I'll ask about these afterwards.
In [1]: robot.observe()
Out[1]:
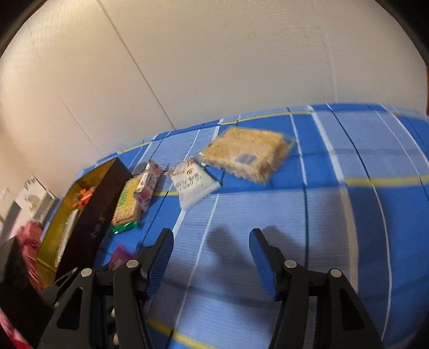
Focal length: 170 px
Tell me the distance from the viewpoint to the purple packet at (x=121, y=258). about 14.4 centimeters
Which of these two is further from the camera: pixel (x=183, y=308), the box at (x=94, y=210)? the box at (x=94, y=210)
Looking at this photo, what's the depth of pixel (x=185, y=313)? about 10.7 centimeters
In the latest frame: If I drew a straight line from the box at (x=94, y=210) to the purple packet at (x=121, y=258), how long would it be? about 11.1 centimeters
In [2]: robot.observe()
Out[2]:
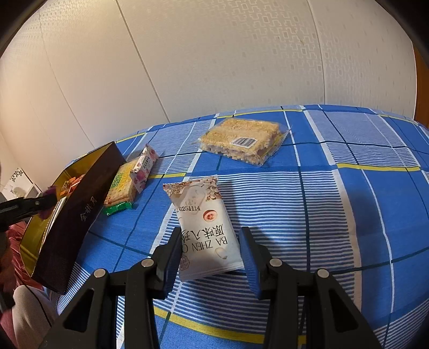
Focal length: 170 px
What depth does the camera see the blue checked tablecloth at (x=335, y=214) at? about 10.7 centimeters
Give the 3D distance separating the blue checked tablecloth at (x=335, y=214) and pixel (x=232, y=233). about 8.9 centimeters
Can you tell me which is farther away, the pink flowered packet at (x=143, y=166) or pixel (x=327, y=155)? the pink flowered packet at (x=143, y=166)
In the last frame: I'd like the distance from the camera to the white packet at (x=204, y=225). about 11.9 centimeters
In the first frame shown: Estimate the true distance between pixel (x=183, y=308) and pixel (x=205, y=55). about 38.2 centimeters
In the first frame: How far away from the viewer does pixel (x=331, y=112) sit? about 19.6 centimeters
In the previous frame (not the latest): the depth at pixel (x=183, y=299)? about 11.7 centimeters
